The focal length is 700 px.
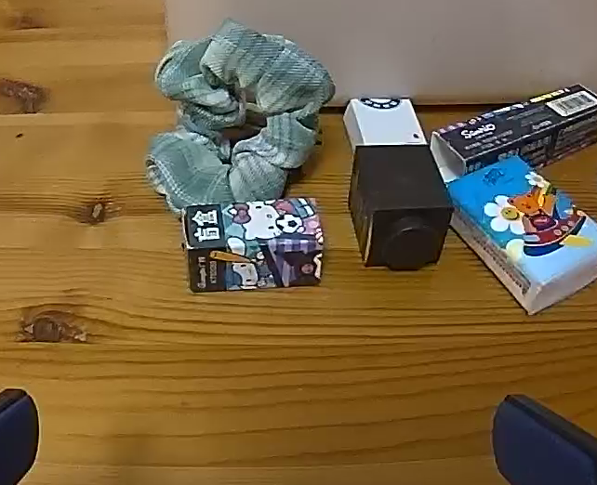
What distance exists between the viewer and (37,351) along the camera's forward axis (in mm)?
242

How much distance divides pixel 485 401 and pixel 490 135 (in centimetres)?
13.3

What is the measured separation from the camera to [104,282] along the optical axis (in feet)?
0.878

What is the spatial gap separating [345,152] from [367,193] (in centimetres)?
7.1

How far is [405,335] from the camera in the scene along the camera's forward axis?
25.9cm

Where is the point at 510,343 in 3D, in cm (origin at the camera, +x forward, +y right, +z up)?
(25.9, 8.2, -3.9)

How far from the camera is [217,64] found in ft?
0.879

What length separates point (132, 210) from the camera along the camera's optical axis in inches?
11.71

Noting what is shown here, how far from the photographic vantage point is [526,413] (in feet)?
0.417

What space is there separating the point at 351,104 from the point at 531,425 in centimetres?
24.2

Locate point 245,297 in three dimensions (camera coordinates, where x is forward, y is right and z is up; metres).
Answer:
(0.268, -0.020, -0.021)

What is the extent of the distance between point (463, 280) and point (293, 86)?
105 millimetres

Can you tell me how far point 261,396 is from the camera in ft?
0.776

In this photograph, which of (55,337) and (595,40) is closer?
(55,337)

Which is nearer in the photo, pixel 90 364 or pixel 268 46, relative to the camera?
pixel 90 364

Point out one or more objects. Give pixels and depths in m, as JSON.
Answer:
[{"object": "long black box", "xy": [524, 124], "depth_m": 0.324}, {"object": "dark cube", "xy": [398, 205], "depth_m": 0.263}, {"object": "white box", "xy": [382, 117], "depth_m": 0.333}, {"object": "blue tissue pack", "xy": [533, 224], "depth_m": 0.275}, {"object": "cartoon box", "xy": [254, 242], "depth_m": 0.256}, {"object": "green scrunchie", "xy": [238, 126], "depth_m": 0.302}]

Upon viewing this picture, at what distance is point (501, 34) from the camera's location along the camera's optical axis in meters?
0.324

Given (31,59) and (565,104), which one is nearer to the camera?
(565,104)
